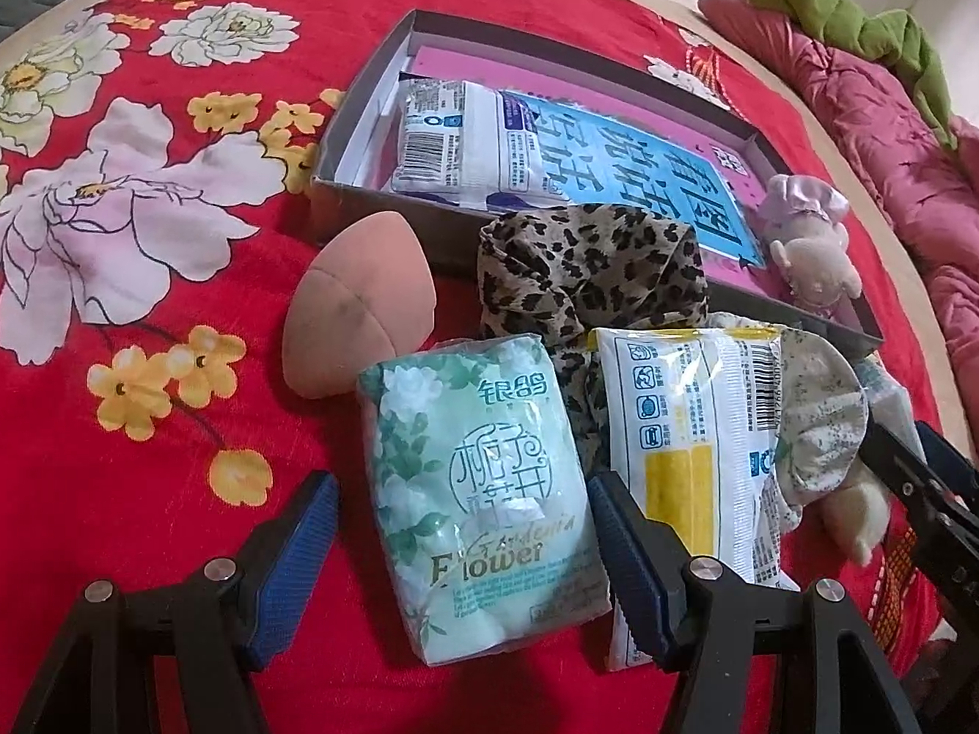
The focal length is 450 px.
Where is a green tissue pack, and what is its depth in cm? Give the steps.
Location: (480, 503)
Edges: (376, 523), (581, 470)
Span in the image = sqrt((581 - 376)^2 + (523 - 470)^2) = 212 px
True span: about 5.0 cm
Distance from the camera = focal length * true span / span in the image = 450 * 5.0 / 212 = 10.6 cm
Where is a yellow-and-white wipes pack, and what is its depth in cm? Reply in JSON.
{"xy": [689, 444], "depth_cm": 11.3}
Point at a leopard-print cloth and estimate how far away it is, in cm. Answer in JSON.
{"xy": [594, 268], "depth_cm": 13.0}
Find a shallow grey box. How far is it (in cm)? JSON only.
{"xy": [359, 144], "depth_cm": 17.3}
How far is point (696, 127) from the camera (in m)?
0.305
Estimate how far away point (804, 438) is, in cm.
12.4
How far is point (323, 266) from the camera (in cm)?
11.5
